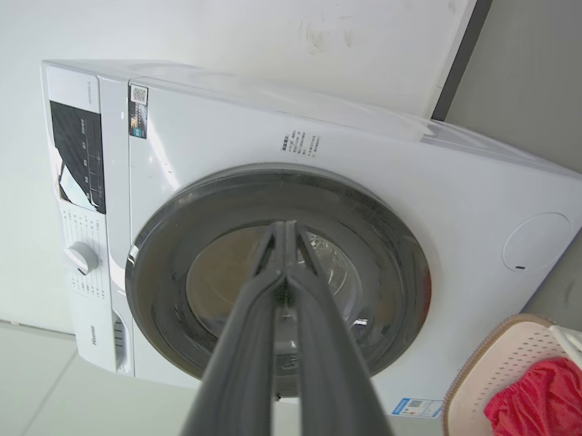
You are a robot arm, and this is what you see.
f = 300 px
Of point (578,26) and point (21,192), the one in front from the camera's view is point (578,26).
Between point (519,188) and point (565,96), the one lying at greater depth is point (565,96).
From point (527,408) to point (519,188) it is 32.6 centimetres.
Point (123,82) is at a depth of 36.1 centimetres.
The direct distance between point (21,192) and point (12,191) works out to 3.2 centimetres.
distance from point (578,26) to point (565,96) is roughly 13.8 centimetres
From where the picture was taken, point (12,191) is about 97.7 centimetres away.
